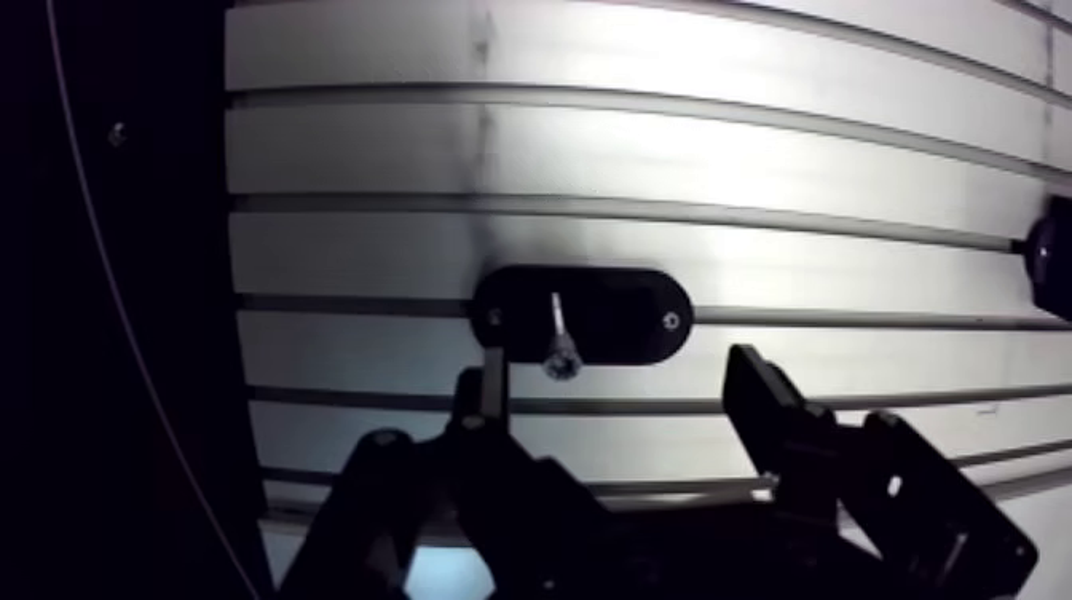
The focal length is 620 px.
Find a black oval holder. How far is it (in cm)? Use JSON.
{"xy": [626, 303], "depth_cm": 27.5}
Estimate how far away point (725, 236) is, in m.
0.280
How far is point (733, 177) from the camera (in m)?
0.271
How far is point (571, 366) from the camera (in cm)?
23.8
